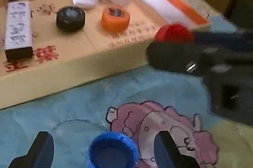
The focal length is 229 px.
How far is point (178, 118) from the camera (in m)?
0.166
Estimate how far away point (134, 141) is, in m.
0.150
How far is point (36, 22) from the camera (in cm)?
22.3
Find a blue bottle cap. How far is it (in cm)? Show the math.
Position in the image: (112, 160)
Endpoints: (88, 152), (138, 161)
Size in pixels = √((138 - 88)² + (161 - 152)²) = 51 px
True size ≈ 3.1 cm
Distance = focal length × true size / size in pixels = 229 × 3.1 / 51 = 13.9 cm
